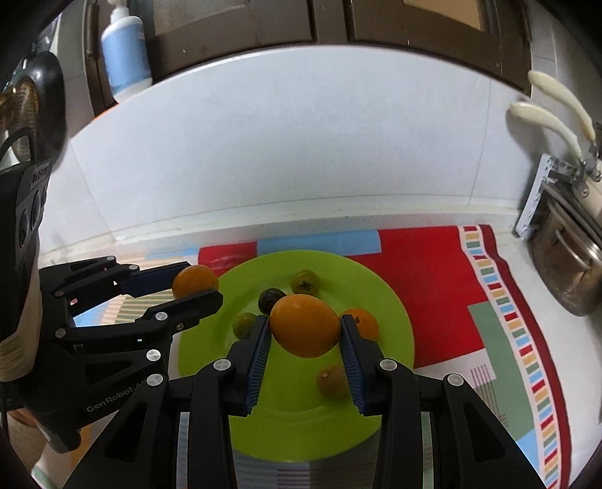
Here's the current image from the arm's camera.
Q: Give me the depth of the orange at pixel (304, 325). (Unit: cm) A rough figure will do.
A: 11 cm.
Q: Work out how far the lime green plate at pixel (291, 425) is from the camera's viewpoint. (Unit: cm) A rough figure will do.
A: 15 cm.
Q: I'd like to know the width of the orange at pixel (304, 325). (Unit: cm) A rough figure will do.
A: 4 cm.
